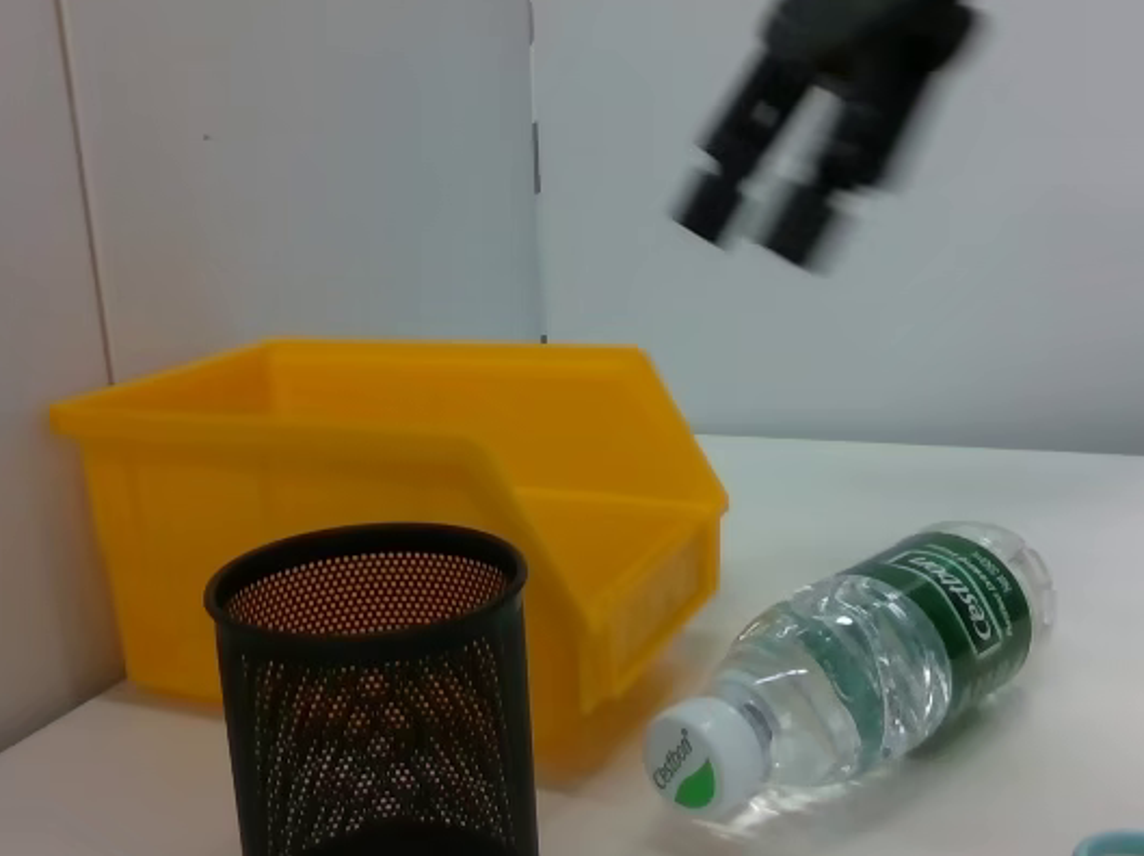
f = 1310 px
Distance of the bottle cap at <708, 766> from the lens? Answer: That's 37.0 cm.
the bottle cap at <708, 766>, width Answer: Looks like 3.3 cm.
